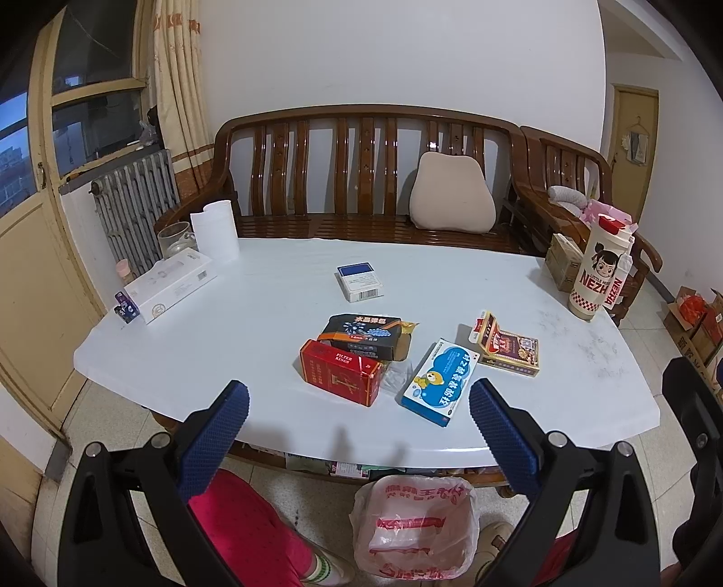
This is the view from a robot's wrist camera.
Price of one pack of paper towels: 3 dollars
From the table at (271, 316), how far is the point at (491, 379)? Report lengths in millimetres.
=> about 341 mm
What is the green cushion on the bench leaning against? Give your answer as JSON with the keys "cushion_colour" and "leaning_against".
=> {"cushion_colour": "beige, not green", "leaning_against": "the slatted backrest of the bench"}
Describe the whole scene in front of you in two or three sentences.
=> I'm looking at a room where a table with a pale covering holds several small boxes, a paper roll, a glass mug and a cartoon-decorated bottle. Behind it is a slatted seat with a cushion, with a radiator and a glazed door off to the left. A lined waste bin stands on the tiled floor in front, near someone's legs.
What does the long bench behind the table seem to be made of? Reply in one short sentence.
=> It seems to be made of glossy, dark brown wood.
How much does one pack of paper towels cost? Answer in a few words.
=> 3 dollars.
How far is the point at (491, 379) from me, looking through this camera? Report lengths in millimetres.
=> about 328 mm
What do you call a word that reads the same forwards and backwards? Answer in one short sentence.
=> It is called a palindrome.
Tell which is farther away: the table at (271, 316) or the point at (231, 101).
=> the point at (231, 101)
How far away from the viewer does the point at (228, 432) sit? Report lengths in millimetres.
=> about 87 mm
